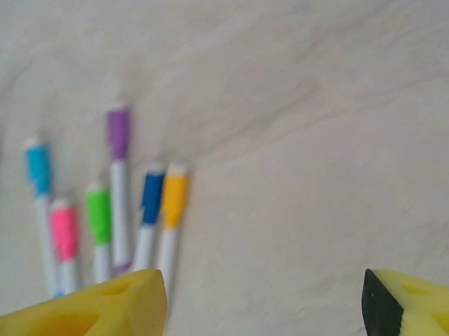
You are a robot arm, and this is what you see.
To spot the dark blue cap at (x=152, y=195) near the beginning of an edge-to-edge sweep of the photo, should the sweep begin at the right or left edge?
Left.
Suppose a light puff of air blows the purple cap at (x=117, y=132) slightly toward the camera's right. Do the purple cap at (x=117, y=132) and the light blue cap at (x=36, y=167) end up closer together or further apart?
Further apart.
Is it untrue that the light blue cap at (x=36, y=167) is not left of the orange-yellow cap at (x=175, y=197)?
Yes.
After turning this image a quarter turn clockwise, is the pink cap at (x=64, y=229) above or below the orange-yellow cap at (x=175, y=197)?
Above.
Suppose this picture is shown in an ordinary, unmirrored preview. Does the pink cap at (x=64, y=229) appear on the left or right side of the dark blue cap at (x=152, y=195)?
Left.
